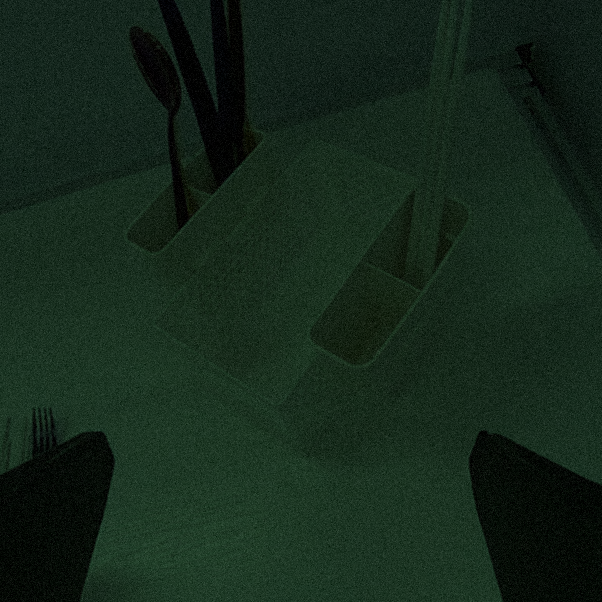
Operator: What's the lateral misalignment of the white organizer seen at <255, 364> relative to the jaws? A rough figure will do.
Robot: Left by 3 cm.
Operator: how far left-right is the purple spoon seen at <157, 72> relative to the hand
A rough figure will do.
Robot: Left by 9 cm.
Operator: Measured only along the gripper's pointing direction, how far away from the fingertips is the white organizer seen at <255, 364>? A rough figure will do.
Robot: 25 cm.
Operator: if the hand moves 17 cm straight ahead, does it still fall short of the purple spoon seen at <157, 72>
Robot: Yep.
